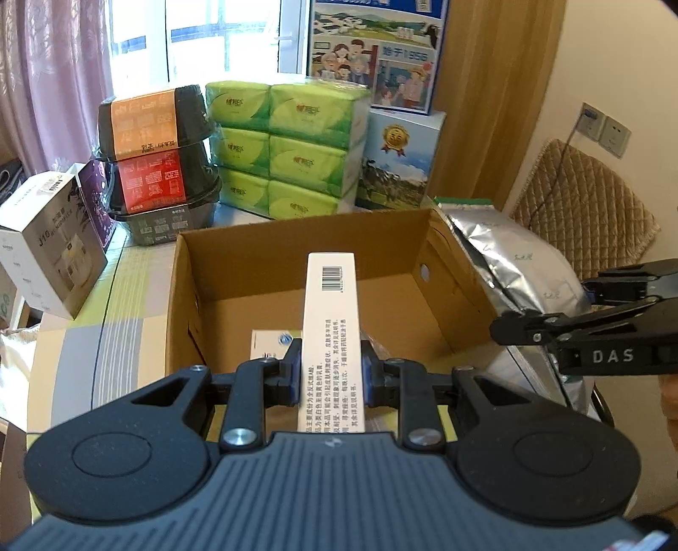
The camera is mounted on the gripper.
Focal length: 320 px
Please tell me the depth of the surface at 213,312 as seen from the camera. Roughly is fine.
0.42 m
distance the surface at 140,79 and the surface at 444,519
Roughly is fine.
1.67 m
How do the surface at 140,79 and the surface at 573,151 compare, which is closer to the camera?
The surface at 573,151
